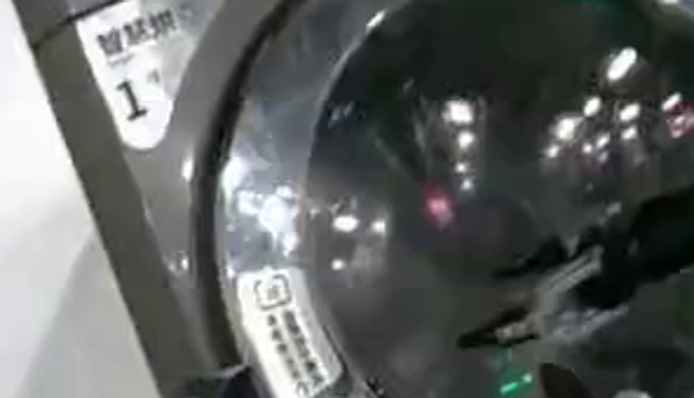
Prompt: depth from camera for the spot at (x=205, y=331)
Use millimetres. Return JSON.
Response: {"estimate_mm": 595}

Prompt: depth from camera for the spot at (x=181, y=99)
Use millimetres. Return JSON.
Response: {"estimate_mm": 621}

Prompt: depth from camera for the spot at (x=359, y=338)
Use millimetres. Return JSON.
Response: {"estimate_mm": 616}

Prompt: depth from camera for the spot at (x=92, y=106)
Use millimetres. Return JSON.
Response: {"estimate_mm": 617}

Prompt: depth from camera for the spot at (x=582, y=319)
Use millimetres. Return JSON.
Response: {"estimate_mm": 651}

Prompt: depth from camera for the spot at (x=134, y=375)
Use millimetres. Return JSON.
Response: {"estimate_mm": 1273}

